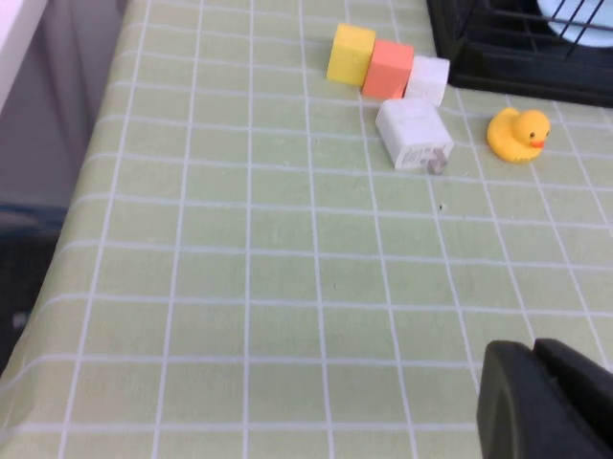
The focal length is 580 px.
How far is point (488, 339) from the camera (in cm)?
39.5
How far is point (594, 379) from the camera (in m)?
0.093
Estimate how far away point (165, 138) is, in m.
0.464
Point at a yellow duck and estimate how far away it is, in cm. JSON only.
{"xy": [518, 134], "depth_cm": 48.6}
